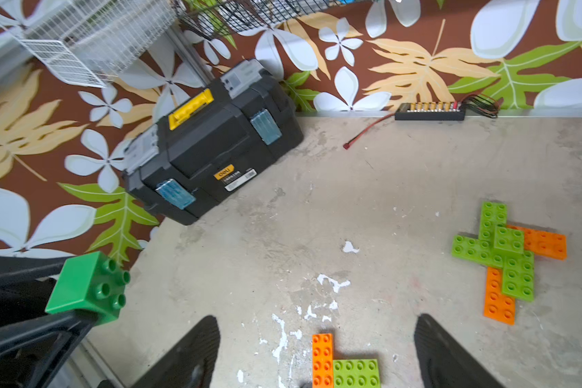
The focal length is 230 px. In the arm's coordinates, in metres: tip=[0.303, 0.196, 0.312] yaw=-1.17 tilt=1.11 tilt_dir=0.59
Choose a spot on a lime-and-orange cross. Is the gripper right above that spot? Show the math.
Lime-and-orange cross: pixel (507, 241)
Spot straight below the gripper: (388, 360)
Gap right in the image ~ 0.185 m
Gap up in the image ~ 0.126 m
Image right, in the arm's axes = (cos(yaw), sin(yaw)) = (cos(-1.17), sin(-1.17)) = (0.390, -0.921)
Image up, in the arm's axes = (-sin(yaw), cos(yaw)) = (0.921, 0.390)
Move = gap right * image right + gap up * image up = 0.185 * (0.390, -0.921) + 0.126 * (0.921, 0.390) = (0.188, -0.121) m
Goal = tip + move = (0.303, 0.196) + (0.188, -0.121) = (0.491, 0.075) m
Distance to move = sqrt(0.188**2 + (-0.121)**2) = 0.224 m
Lined up (within 0.02 m)? 0.224 >= 0.02, so no
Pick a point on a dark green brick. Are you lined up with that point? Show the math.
Dark green brick: pixel (89, 287)
Spot straight below the gripper: (388, 360)
Gap right in the image ~ -0.135 m
Gap up in the image ~ 0.022 m
Image right, in the arm's axes = (cos(yaw), sin(yaw)) = (cos(-1.17), sin(-1.17)) = (0.390, -0.921)
Image up, in the arm's axes = (-sin(yaw), cos(yaw)) = (0.921, 0.390)
Move = gap right * image right + gap up * image up = -0.135 * (0.390, -0.921) + 0.022 * (0.921, 0.390) = (-0.032, 0.133) m
Goal = tip + move = (0.303, 0.196) + (-0.032, 0.133) = (0.271, 0.329) m
Distance to move = sqrt((-0.032)**2 + 0.133**2) = 0.137 m
Lined up (within 0.02 m)? 0.137 >= 0.02, so no
